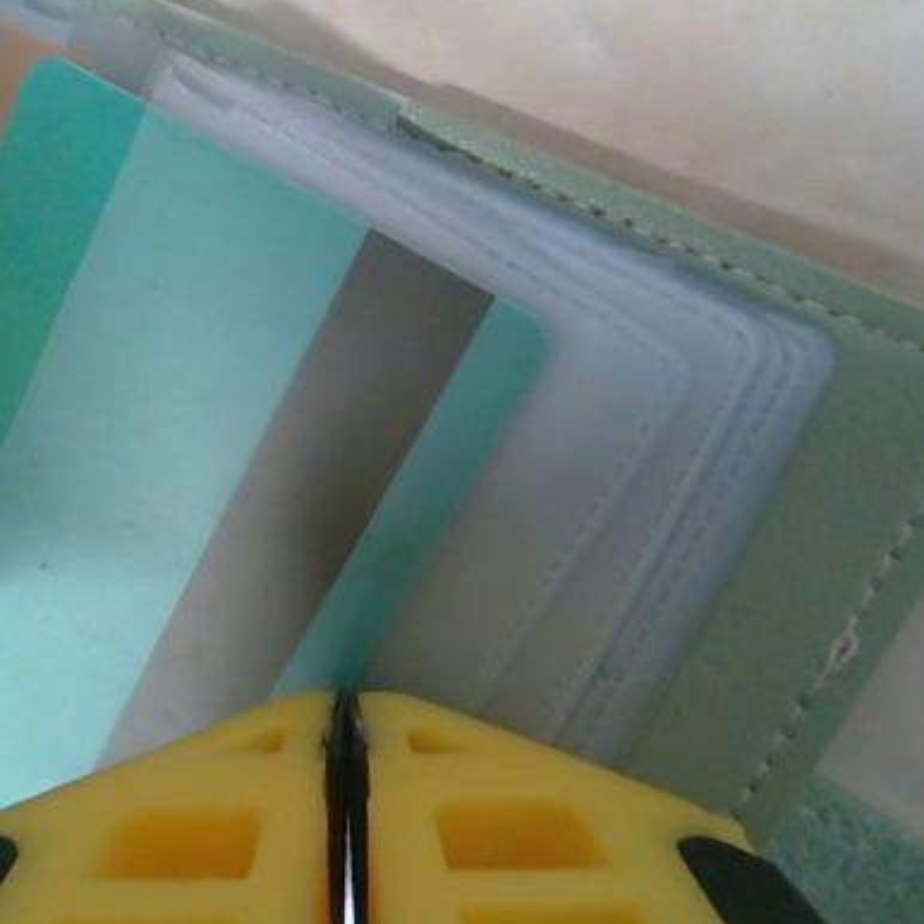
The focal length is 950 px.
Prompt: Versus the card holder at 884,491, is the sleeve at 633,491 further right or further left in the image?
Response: Left

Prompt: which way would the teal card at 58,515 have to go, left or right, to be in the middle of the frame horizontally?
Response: Right

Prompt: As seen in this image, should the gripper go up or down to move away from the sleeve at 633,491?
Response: Down

